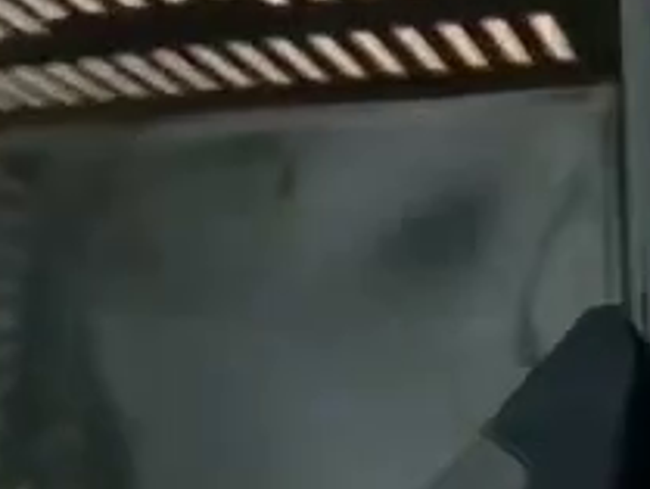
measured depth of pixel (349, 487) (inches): 6
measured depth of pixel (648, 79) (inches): 4
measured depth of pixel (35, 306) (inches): 7
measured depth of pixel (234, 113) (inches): 7
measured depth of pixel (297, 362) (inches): 7
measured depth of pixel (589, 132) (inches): 6
